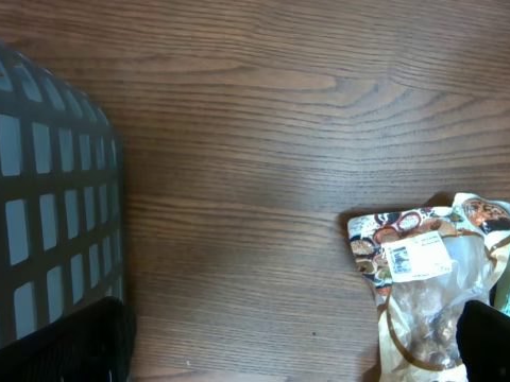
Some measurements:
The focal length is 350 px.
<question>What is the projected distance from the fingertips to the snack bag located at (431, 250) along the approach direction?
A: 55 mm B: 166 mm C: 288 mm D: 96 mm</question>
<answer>B: 166 mm</answer>
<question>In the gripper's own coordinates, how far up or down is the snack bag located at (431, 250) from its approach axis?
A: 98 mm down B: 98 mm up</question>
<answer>A: 98 mm down</answer>
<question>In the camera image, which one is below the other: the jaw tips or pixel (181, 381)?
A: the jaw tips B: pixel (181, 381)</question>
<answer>B: pixel (181, 381)</answer>
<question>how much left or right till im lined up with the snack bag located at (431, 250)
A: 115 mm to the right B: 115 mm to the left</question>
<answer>A: 115 mm to the right</answer>
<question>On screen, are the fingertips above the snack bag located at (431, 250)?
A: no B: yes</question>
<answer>A: no</answer>
